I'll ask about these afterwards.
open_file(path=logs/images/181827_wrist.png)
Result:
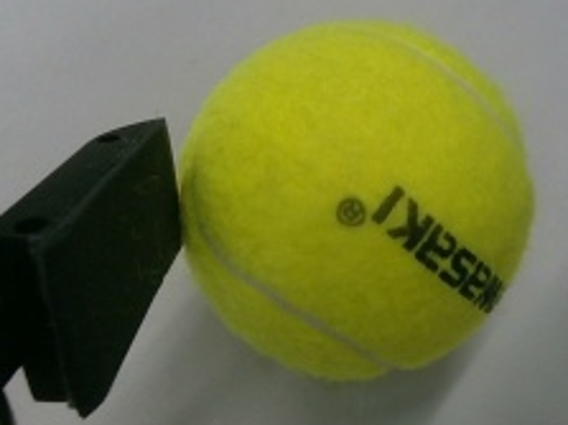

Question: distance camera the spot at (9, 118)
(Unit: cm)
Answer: 15.4 cm

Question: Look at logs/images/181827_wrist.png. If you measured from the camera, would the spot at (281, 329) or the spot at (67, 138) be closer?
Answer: The spot at (281, 329)

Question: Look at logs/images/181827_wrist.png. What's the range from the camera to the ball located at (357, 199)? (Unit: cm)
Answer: 8.0 cm

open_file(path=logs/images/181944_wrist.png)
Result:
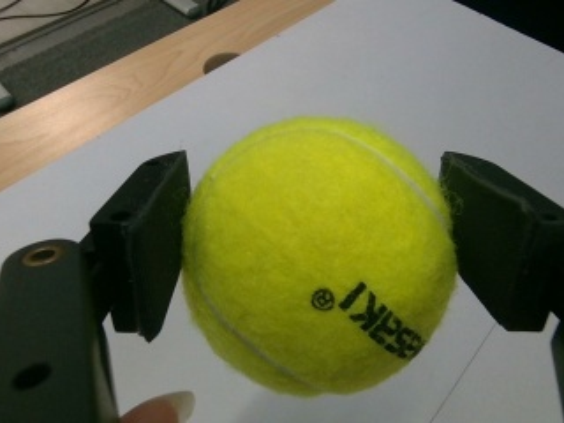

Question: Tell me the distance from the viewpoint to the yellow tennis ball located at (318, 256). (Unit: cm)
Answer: 6.6 cm

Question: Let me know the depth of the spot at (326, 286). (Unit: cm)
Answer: 6.6 cm

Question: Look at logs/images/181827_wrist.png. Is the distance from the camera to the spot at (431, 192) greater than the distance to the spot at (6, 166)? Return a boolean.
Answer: False

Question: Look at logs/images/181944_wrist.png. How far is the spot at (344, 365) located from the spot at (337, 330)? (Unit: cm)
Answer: 0.8 cm

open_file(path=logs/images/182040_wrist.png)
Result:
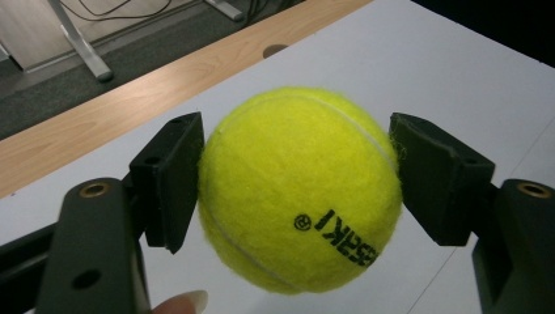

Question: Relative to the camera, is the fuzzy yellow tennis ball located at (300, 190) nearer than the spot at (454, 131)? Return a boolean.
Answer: True

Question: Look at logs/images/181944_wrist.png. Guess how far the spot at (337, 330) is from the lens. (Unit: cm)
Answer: 6.7 cm

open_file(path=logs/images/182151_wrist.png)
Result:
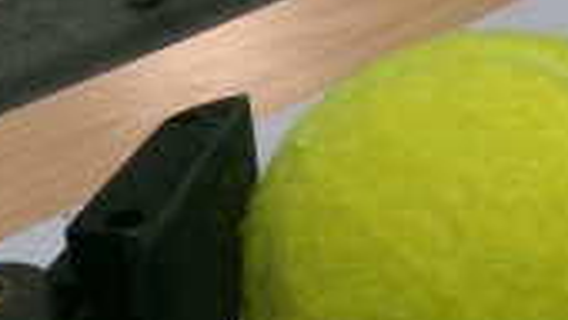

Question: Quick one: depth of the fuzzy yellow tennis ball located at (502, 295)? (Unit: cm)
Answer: 6.2 cm

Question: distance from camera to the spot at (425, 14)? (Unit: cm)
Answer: 42.9 cm

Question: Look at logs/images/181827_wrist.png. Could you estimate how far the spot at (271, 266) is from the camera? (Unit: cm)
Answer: 8.7 cm

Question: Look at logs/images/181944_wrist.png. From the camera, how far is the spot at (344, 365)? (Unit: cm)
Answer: 6.9 cm

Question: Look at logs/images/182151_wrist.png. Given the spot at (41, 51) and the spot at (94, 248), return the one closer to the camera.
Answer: The spot at (94, 248)

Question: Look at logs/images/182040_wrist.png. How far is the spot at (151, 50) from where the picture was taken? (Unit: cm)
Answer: 146.5 cm

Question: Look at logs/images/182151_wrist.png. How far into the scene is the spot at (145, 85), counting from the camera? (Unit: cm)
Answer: 42.6 cm

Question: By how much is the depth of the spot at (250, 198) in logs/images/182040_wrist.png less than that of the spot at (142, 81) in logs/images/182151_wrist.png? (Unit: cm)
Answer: 35.8 cm

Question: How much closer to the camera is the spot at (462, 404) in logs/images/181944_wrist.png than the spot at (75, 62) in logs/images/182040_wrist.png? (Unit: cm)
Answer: 118.9 cm

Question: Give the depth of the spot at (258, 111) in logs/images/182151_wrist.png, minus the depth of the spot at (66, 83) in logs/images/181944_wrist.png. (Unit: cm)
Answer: -93.9 cm

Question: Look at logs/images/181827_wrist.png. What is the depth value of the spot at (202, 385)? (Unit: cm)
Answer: 12.7 cm

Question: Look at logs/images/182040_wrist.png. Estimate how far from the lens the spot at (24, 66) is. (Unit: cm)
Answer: 136.3 cm

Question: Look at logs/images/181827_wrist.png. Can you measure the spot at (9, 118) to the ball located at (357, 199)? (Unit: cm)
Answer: 11.3 cm

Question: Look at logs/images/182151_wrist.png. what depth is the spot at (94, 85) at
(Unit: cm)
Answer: 43.2 cm

